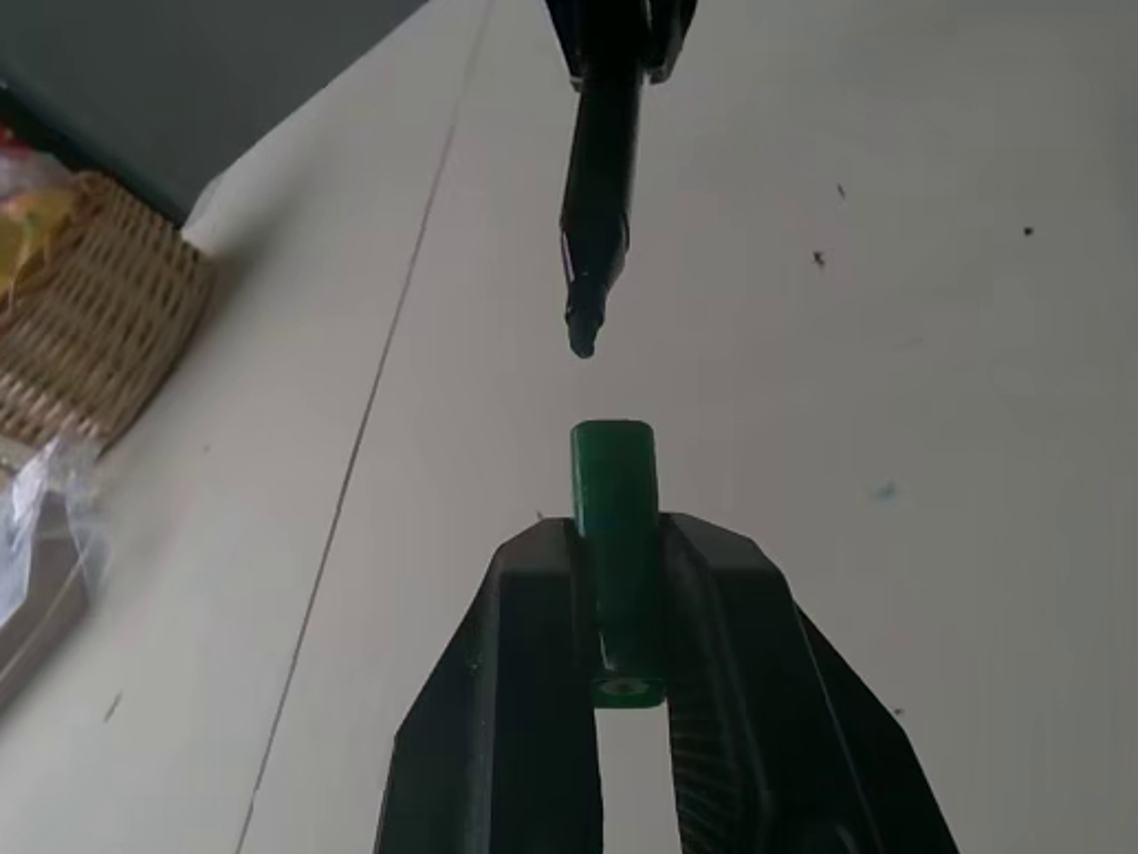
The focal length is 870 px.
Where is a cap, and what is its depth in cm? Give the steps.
Position in the image: (617, 520)
Edges: (609, 421), (631, 707)
Size in the image = √((631 − 609)² + (707 − 421)²) = 287 px
True size ≈ 3.2 cm
Distance = focal length × true size ÷ size in the image = 870 × 3.2 ÷ 287 = 9.7 cm
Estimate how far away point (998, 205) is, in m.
0.191
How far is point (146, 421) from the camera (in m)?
0.497
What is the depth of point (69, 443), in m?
0.493
